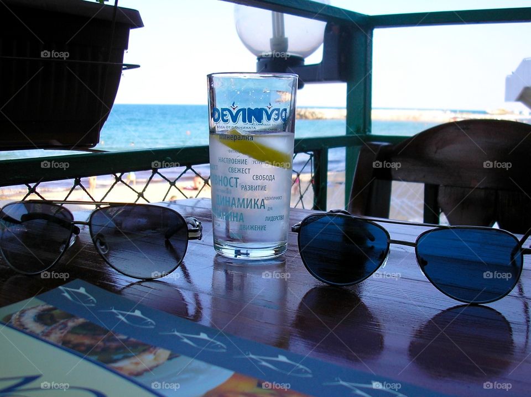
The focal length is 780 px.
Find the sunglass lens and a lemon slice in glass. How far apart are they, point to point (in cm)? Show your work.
Sunglass lens: at (470, 263), depth ≈ 42.8 cm
Lemon slice in glass: at (258, 151), depth ≈ 46.5 cm
Offset across the image ≈ 13.3 cm
Depth offset = 46.5 - 42.8 = 3.7 cm
Straight-line distance = √(offset across the image² + depth offset²) = √(13.3² + 3.7²) = 13.8 cm
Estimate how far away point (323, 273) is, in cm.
45.5
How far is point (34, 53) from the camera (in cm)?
50.2
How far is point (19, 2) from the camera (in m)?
0.485
